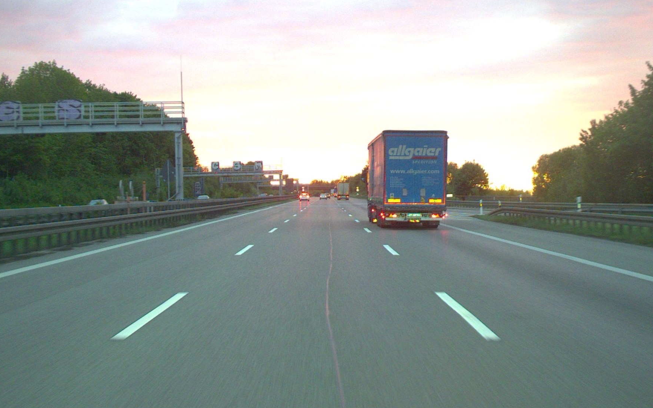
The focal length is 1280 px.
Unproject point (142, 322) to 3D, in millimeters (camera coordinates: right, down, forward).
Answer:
(-2127, 1371, 14796)

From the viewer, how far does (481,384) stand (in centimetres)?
1022

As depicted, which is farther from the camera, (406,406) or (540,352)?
(540,352)

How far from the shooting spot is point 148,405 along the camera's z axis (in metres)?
9.08

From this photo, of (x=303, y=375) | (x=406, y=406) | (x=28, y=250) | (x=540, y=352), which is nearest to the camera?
(x=406, y=406)

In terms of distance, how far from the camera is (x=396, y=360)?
11644mm

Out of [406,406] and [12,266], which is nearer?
[406,406]

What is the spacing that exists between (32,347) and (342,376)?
3619 mm

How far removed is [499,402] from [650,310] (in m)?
7.68

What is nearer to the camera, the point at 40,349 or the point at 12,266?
the point at 40,349

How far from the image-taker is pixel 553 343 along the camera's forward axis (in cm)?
1298

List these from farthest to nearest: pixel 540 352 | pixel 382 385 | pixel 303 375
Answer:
pixel 540 352, pixel 303 375, pixel 382 385

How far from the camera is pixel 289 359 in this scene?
38.5ft

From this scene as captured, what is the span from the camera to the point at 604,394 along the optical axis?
967 cm

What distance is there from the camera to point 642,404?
918 cm

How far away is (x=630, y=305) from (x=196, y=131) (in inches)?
2409

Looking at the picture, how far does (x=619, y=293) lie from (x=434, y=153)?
104 ft

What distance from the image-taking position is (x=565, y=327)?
46.8 feet

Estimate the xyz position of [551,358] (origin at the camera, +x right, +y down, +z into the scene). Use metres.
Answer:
(2.09, 1.42, 11.81)

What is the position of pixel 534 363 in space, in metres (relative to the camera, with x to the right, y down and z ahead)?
(1.87, 1.42, 11.44)

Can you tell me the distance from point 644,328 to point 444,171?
3648 cm

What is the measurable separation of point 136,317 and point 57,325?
118 cm

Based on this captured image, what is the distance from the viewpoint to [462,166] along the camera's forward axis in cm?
5037
